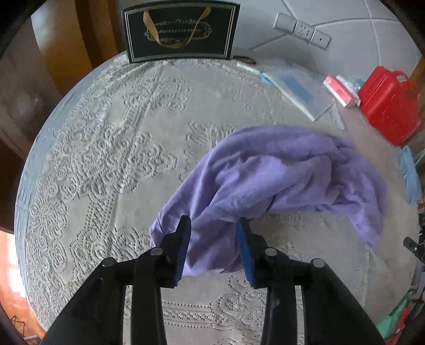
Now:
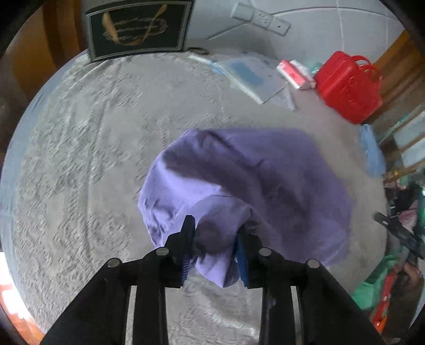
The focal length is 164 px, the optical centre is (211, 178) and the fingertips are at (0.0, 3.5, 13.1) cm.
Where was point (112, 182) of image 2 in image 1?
[148, 195]
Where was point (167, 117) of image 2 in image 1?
[214, 128]
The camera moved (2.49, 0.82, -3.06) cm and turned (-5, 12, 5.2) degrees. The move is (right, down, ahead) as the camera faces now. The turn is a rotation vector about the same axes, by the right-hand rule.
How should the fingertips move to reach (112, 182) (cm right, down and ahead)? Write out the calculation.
In image 1: (148, 195)
Lens distortion: too large to triangulate
Estimated depth ≈ 21.1 cm
Right of the camera ≈ -14.5 cm
Down from the camera ≈ 0.6 cm
Offset = (right, down, depth) − fingertips = (-14.5, 0.6, 21.1) − (0.0, 3.5, 13.1) = (-14.5, -2.9, 8.0) cm
Between the fingers? no
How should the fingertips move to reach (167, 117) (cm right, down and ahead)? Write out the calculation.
In image 1: (214, 128)
Lens distortion: small
With the camera's turn undone = (214, 128) rotated by (5, -12, -5.2) degrees = (173, 112)
Disparity in x = 173 − 167 = 6 px, too small to triangulate
Estimated depth ≈ 27.0 cm
Right of the camera ≈ -7.8 cm
Down from the camera ≈ -10.7 cm
Offset = (right, down, depth) − fingertips = (-7.8, -10.7, 27.0) − (0.0, 3.5, 13.1) = (-7.8, -14.2, 13.9) cm
Between the fingers? no
